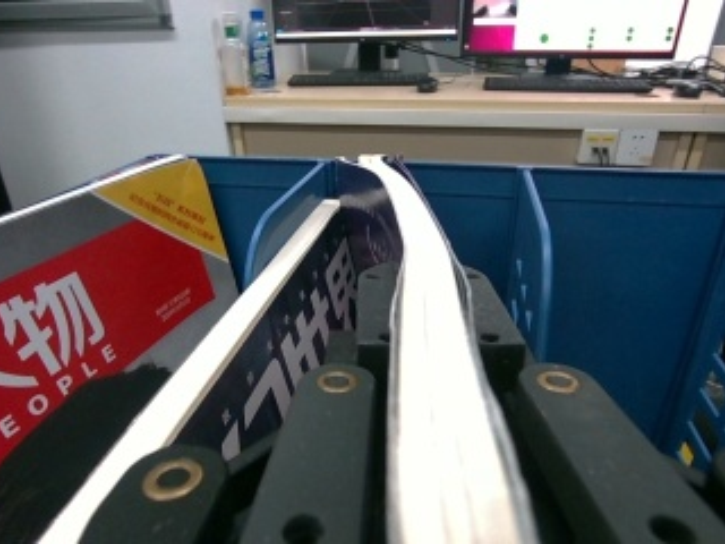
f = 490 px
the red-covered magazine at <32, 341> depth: 158 mm
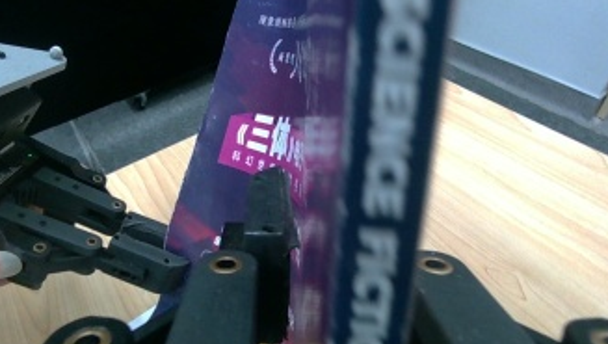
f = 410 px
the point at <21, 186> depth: 195 mm
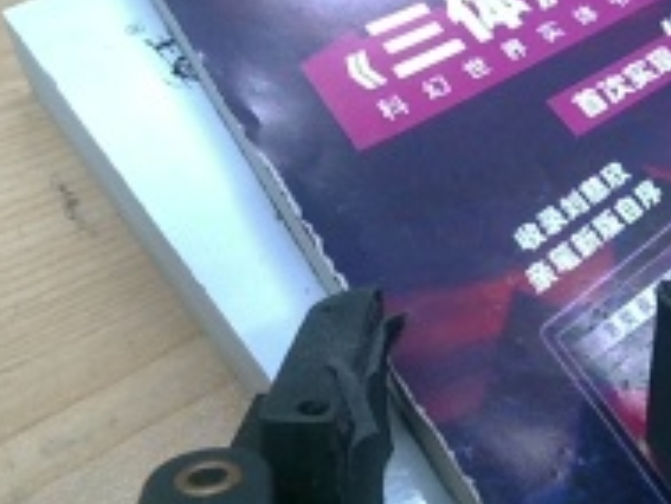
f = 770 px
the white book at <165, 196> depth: 122 mm
